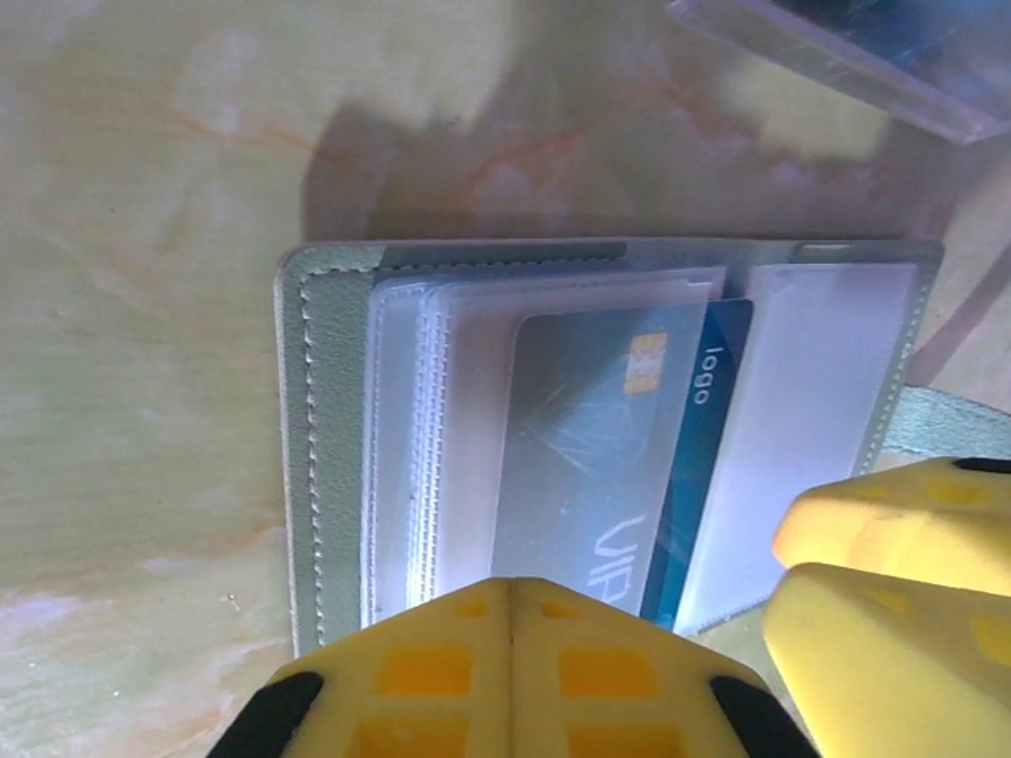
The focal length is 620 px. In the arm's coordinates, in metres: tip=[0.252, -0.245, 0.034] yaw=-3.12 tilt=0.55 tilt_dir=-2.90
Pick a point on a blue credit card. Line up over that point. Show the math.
Blue credit card: pixel (631, 442)
Going straight down, the gripper lands at: (462, 514)
Error right in the picture ≈ 0.037 m
Error up in the picture ≈ 0.004 m
Picture right, in the arm's axes = (cos(yaw), sin(yaw)) = (cos(-3.12), sin(-3.12)) = (-1.000, -0.022)
Picture up, in the arm's axes = (-sin(yaw), cos(yaw)) = (0.022, -1.000)
Move = error right * picture right + error up * picture up = 0.037 * (-1.000, -0.022) + 0.004 * (0.022, -1.000) = (-0.037, -0.005) m
Goal = tip + move = (0.252, -0.245) + (-0.037, -0.005) = (0.215, -0.250) m
Length of the move = sqrt((-0.037)^2 + (-0.005)^2) = 0.037 m
Lined up before moving (within 0.02 m)? 0.037 >= 0.02, so no
